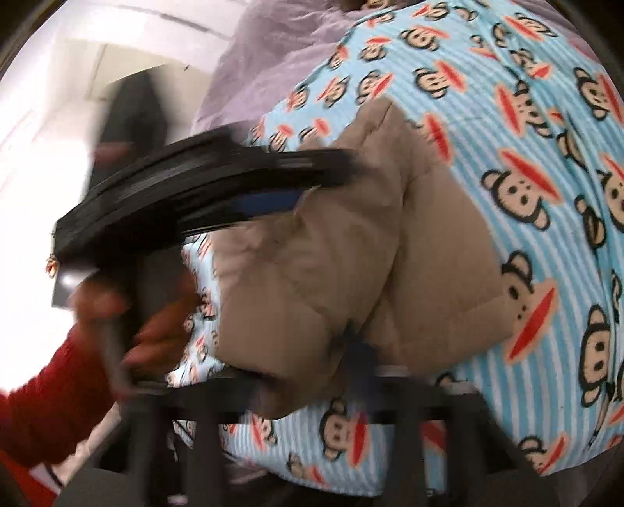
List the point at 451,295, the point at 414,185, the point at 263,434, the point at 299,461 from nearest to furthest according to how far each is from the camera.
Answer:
1. the point at 451,295
2. the point at 414,185
3. the point at 299,461
4. the point at 263,434

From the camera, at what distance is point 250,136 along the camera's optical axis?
493mm

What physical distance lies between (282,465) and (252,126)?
68.3 cm

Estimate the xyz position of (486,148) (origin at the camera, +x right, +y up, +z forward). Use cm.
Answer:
(16.0, 10.4, 14.7)

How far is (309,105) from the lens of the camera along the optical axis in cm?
36.2

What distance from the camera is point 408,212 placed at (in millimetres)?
163

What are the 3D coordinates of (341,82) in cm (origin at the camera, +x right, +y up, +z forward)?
(6.0, 30.6, 31.1)

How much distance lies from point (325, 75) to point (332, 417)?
1.787 feet

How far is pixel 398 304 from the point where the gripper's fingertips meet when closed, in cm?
7.1

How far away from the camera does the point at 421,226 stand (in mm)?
155

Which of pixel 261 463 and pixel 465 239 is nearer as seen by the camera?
pixel 465 239

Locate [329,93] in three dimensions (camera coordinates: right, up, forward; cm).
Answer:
(4.1, 29.1, 32.7)

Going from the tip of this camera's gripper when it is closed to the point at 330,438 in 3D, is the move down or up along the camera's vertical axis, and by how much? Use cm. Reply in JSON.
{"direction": "down", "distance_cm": 15.0}

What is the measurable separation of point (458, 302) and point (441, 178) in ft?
0.312

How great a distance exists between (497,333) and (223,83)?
3.770 feet

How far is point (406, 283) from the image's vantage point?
0.156m

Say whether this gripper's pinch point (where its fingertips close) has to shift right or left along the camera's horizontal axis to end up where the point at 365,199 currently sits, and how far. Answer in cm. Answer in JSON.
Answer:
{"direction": "right", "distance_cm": 3.2}

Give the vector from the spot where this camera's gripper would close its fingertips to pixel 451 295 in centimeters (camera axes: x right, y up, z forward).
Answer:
(9.4, 1.7, 0.6)

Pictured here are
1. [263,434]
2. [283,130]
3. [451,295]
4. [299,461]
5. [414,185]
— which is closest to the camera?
[451,295]

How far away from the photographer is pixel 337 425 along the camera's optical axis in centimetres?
21.0

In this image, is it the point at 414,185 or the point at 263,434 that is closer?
the point at 414,185

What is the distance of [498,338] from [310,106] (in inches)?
16.79

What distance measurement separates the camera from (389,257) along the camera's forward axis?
14.1cm

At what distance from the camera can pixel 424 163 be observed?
161 mm

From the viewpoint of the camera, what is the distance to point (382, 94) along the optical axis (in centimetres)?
24.0

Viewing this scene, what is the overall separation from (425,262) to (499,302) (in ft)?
0.196

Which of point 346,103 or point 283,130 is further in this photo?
point 283,130
